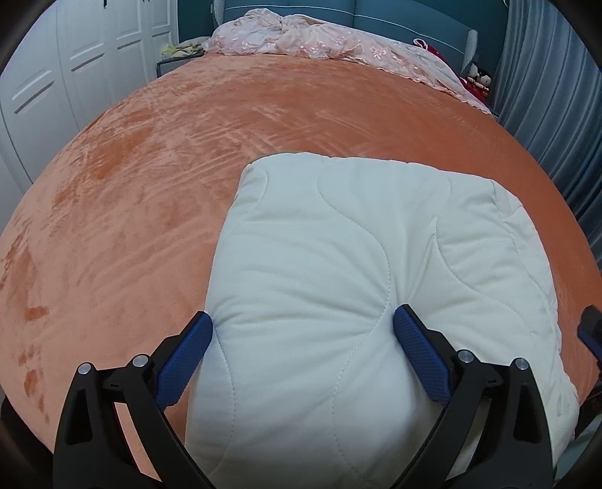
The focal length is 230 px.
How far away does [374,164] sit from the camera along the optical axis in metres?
0.175

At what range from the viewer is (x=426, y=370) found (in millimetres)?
74

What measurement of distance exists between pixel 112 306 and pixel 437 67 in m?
1.613

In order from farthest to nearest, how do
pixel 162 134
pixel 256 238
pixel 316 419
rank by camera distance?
pixel 162 134 > pixel 256 238 > pixel 316 419

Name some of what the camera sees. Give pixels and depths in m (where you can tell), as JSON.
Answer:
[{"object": "pink coverlet", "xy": [301, 41]}, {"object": "orange bed", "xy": [150, 169], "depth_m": 0.259}, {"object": "folded white quilt", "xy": [338, 263], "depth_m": 0.128}, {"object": "headboard", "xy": [395, 18]}]

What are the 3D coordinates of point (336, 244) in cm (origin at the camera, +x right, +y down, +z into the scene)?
(2.1, 0.0, 13.5)

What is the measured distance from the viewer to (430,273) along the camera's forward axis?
0.123 metres

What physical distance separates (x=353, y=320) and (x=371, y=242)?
5.0 cm

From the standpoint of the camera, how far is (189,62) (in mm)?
762

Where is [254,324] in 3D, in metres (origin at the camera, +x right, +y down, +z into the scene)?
(-0.024, 0.040, 0.110)

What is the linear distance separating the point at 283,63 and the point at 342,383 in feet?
3.329

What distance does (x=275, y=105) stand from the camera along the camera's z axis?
398 mm

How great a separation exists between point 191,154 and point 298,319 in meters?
0.281

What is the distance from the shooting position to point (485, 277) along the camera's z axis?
0.110m

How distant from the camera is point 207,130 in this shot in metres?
0.325

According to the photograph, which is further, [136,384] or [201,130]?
[201,130]

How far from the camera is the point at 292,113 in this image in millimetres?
380

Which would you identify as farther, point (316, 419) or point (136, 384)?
point (316, 419)
